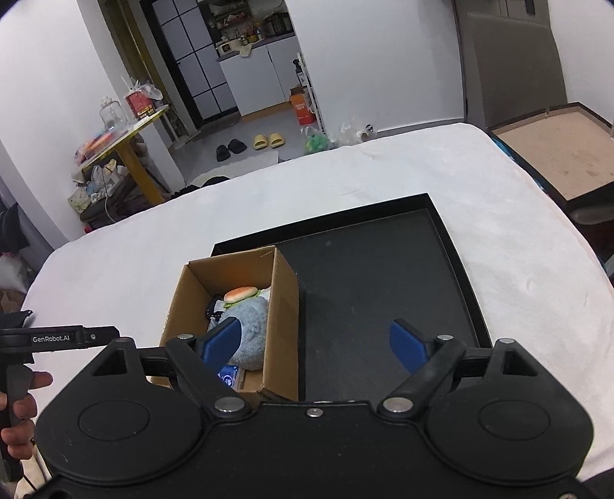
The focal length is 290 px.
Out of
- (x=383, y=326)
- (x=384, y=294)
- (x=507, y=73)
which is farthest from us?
(x=507, y=73)

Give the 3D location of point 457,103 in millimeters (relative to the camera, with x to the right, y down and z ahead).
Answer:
(872, -902, 1392)

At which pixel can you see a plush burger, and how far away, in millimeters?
(240,294), 382 millimeters

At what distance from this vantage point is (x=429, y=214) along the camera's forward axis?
44.9cm

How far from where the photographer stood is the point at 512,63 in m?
0.53

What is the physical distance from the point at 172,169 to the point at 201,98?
1.57m

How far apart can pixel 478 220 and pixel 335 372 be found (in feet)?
1.08

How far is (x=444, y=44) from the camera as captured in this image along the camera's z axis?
1.14 m

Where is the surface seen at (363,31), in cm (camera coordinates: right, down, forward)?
(26.1, -113.2, 112.1)

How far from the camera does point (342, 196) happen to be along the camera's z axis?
22.39 inches

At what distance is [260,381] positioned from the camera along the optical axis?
1.080 ft

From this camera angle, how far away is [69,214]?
1237mm

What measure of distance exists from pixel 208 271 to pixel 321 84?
1337mm

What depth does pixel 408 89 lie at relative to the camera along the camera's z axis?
135.5 cm

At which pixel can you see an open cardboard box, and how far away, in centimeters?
[284,307], 33.3 centimeters

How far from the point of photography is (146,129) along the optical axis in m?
1.51

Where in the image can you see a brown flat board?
[556,153]

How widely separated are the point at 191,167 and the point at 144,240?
5.712ft

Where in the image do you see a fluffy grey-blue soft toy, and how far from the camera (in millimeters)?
[250, 329], 314 millimeters

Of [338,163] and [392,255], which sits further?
[338,163]

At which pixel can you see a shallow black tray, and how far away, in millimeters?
(383, 291), 383 millimeters

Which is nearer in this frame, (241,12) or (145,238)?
(145,238)
